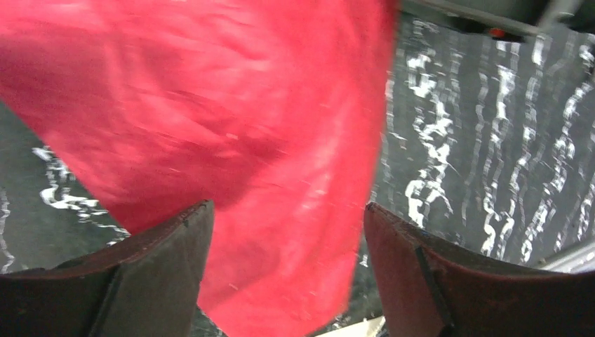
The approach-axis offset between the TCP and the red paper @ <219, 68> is 7.9 cm.
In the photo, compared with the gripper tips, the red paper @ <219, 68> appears higher.
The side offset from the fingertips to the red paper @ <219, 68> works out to 4.0 cm left.
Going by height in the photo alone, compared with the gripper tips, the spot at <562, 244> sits lower.
